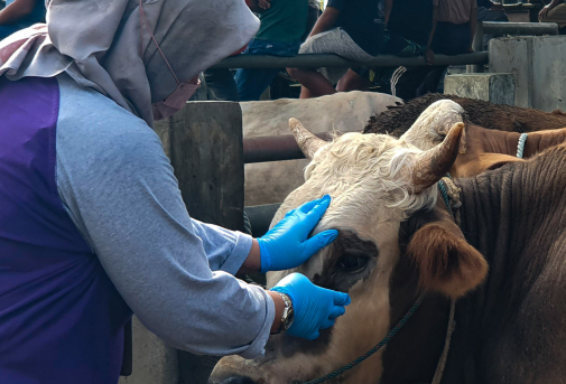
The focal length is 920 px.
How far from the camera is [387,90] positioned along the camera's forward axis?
719 cm

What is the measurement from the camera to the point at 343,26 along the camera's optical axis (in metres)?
6.54

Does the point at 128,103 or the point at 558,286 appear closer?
the point at 128,103

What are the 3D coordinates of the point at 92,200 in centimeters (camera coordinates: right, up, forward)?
(-33, -2, 161)

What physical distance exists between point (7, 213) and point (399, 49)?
5469mm

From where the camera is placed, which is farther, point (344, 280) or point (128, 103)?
point (344, 280)

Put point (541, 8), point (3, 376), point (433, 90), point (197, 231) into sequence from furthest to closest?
point (541, 8) → point (433, 90) → point (197, 231) → point (3, 376)

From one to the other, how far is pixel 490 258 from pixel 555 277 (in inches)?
9.4

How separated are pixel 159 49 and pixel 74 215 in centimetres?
38

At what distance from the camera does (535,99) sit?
7.28 m

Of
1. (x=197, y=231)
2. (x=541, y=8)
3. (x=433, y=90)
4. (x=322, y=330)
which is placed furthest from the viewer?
(x=541, y=8)

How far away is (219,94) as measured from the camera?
6520 millimetres

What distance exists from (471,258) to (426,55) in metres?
4.83

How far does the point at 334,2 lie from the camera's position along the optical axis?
6.55 metres

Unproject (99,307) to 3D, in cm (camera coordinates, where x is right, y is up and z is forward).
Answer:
(-35, -22, 177)

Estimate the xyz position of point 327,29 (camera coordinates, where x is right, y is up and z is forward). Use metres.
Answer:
(0.32, 1.17, 6.55)

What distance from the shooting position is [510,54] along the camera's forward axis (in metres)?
7.28

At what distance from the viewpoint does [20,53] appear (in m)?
1.72

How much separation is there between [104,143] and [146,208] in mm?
136

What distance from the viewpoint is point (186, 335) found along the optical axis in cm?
173

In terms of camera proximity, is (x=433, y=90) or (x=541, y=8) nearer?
(x=433, y=90)

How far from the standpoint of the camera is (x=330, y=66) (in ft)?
20.8

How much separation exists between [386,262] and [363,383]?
0.34m
